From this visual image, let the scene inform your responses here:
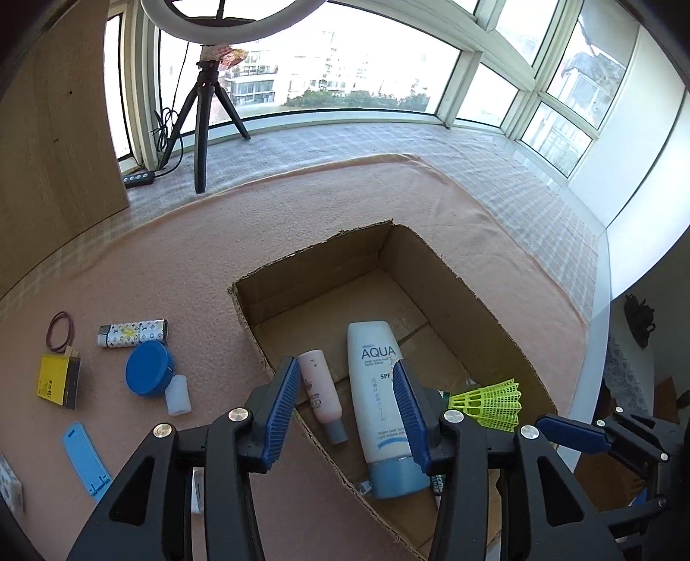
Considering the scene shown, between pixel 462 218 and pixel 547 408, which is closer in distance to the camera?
pixel 547 408

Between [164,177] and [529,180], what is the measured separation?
102.3 cm

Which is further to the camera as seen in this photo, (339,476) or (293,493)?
(293,493)

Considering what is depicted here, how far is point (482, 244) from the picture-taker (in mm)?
367

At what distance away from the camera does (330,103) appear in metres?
0.52

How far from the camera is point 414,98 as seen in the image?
2.122 ft

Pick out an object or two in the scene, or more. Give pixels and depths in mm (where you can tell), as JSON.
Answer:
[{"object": "blue phone stand", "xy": [85, 462]}, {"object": "lighter", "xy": [134, 333], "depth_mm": 180}, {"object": "table", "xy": [181, 268], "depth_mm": 240}]

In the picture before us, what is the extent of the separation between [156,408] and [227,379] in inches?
2.79

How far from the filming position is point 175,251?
0.25 metres

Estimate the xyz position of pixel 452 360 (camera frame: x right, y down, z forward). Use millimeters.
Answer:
(104, 65, 241)

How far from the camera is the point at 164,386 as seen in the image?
0.16 metres

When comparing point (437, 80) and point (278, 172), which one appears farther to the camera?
point (437, 80)

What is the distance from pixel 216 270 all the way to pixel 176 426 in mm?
156

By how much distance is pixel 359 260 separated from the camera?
25.6cm

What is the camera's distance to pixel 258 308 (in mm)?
210

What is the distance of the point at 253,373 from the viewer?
201 millimetres

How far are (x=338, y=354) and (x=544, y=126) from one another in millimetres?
1650

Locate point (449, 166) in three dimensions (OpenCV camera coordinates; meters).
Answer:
(0.234, -0.292, 0.525)
